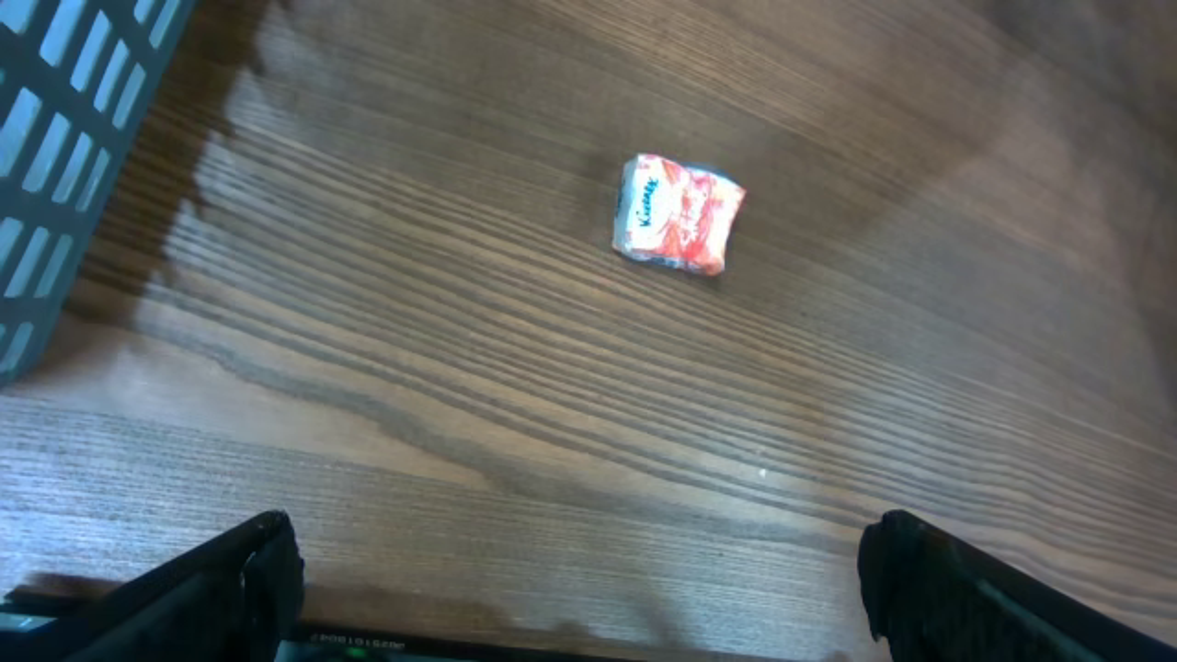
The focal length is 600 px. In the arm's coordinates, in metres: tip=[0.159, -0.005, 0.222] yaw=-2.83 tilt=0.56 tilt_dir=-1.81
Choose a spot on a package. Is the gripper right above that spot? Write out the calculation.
Package: pixel (681, 201)
Going straight down, the gripper lands at: (448, 398)
Error right in the picture ≈ 0.122 m
Error up in the picture ≈ 0.112 m
Picture right, in the arm's axes = (cos(yaw), sin(yaw)) = (cos(-2.83), sin(-2.83)) = (-0.952, -0.307)
Picture up, in the arm's axes = (-sin(yaw), cos(yaw)) = (0.307, -0.952)
Move = error right × picture right + error up × picture up = 0.122 × (-0.952, -0.307) + 0.112 × (0.307, -0.952) = (-0.082, -0.144) m
New position = tip + move = (0.159, -0.005) + (-0.082, -0.144) = (0.077, -0.149) m
Length of the move = √((-0.082)² + (-0.144)²) = 0.166 m
Lined up (within 0.02 m)? 0.166 ≥ 0.02, so no
